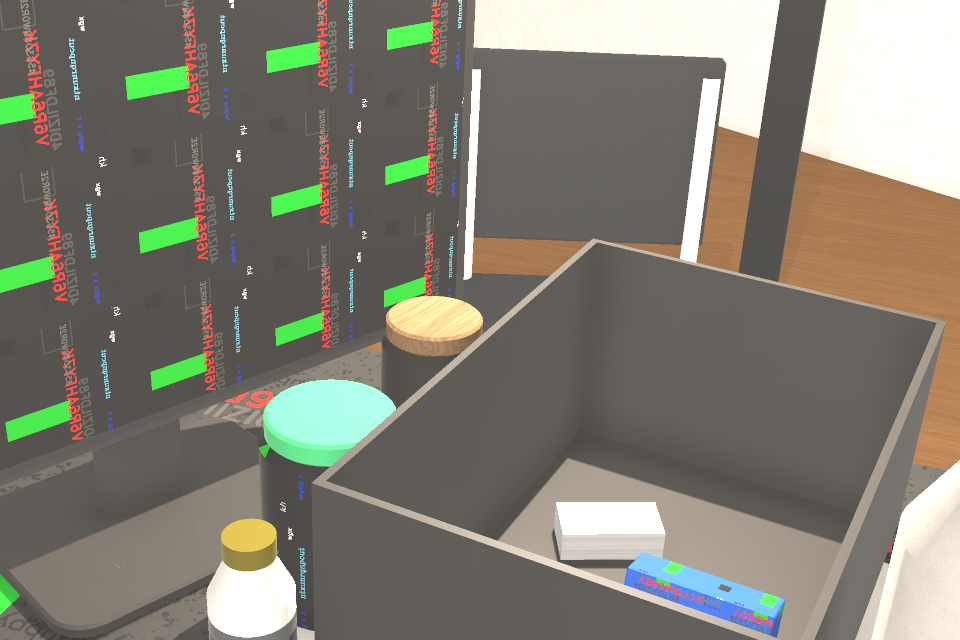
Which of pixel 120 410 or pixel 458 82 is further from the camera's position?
pixel 458 82

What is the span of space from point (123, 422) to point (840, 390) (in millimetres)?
502

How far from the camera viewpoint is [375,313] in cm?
97.2

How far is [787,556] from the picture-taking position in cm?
89.1

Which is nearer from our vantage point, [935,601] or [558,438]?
[935,601]

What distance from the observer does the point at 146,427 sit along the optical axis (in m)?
0.858

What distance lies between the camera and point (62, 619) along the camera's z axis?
788mm

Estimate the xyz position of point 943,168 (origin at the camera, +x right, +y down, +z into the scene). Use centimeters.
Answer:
(143.5, -46.9, 390.3)

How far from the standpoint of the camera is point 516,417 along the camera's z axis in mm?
889

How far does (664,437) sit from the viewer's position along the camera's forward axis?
99.3 centimetres

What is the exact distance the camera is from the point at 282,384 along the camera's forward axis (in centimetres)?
107.9

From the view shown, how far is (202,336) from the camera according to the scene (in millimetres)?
863

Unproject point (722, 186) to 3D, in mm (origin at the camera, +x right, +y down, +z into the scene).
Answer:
(751, -413, 3904)

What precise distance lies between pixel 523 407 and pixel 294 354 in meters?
0.174

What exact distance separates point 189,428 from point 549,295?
0.313 meters

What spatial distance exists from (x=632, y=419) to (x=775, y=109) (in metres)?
1.979

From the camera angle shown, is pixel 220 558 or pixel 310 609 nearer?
pixel 310 609

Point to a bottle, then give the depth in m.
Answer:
(251,587), 0.682 m
